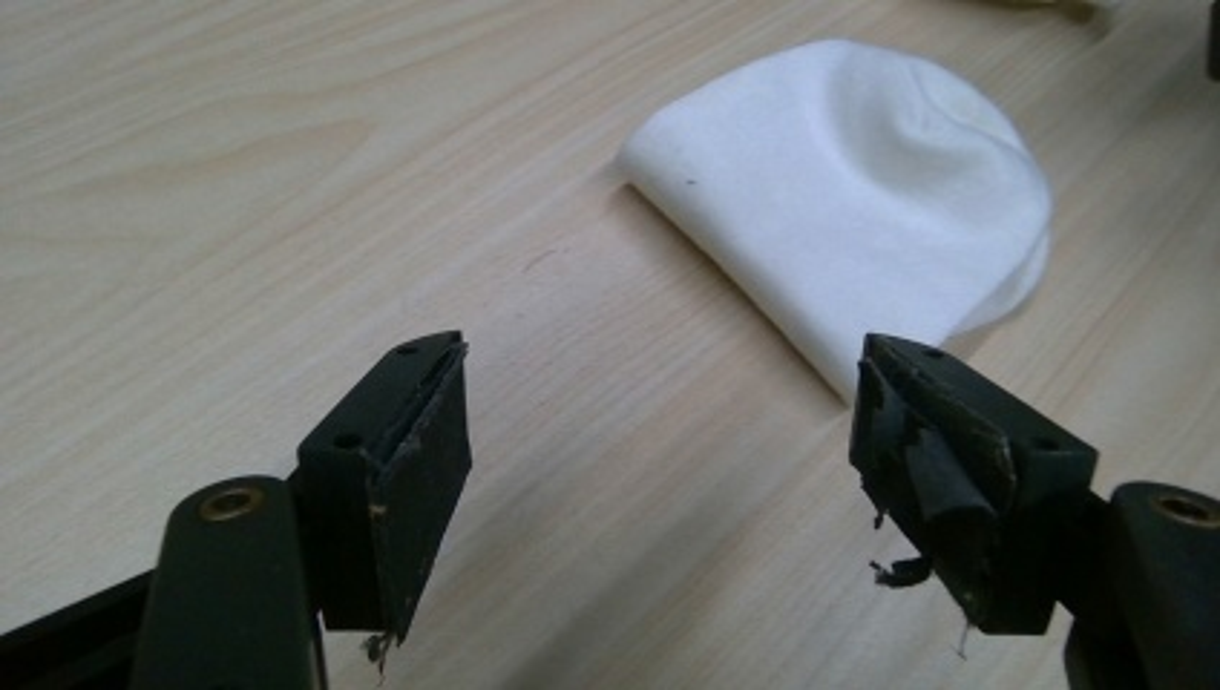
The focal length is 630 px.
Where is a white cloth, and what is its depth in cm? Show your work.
Location: (835, 165)
Edges: (739, 70), (985, 320)
Span in the image = sqrt((985 - 739)^2 + (320 - 70)^2) = 351 px
Physical span ≈ 8.6 cm
Distance from the camera = focal length * physical span / span in the image = 630 * 8.6 / 351 = 15.4 cm
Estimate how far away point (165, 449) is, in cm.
11.8
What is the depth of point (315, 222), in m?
0.145
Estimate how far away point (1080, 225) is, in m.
0.174
